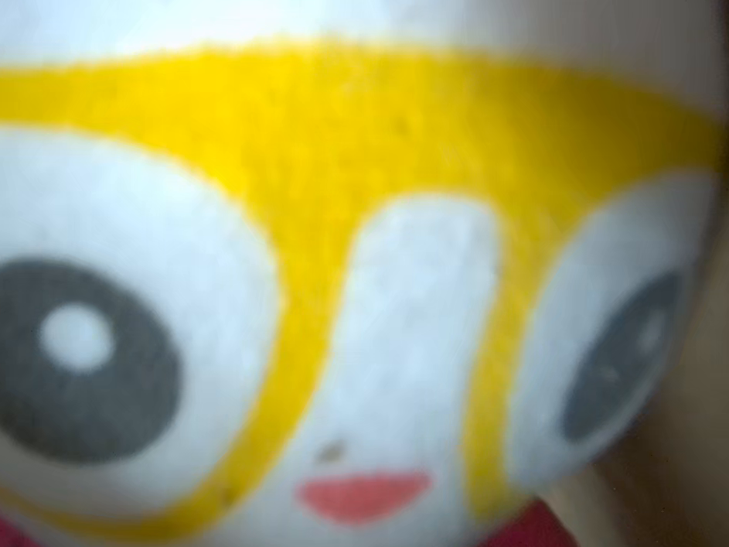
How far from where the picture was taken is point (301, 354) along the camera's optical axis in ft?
0.162

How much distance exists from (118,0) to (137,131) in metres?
0.011

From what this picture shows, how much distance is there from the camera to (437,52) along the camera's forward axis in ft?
0.168

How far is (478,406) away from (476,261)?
0.014 meters

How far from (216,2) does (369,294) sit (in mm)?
28

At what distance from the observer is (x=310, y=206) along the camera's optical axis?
4.8 centimetres

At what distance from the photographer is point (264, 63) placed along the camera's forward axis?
0.046 m

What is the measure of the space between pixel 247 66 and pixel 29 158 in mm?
21

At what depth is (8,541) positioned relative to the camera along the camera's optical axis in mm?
67

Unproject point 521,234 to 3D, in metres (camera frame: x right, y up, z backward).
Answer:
(0.014, 0.004, -0.056)

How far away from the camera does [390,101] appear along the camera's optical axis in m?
0.050

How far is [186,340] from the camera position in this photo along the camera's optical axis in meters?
0.046

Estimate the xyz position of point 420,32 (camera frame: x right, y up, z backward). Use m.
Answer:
(0.004, 0.020, -0.050)

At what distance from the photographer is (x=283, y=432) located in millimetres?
50

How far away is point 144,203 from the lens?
0.044 meters

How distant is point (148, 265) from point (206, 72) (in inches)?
0.67

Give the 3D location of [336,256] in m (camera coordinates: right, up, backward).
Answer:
(-0.003, 0.001, -0.049)
